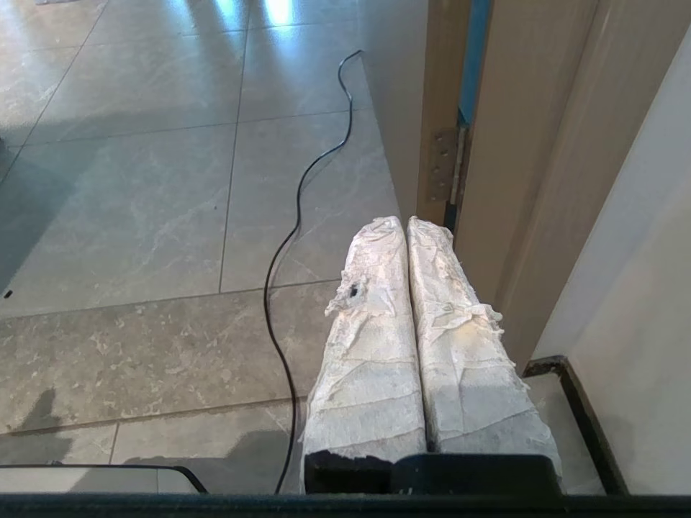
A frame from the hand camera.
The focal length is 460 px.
What distance is there between the surface at (217, 271) and the surface at (556, 232) (meters)? About 0.698 m
What distance separates the surface at (608, 109) from the camera (meters)? About 0.412 m
depth of the surface at (296, 252)
(in meters) About 1.023 m
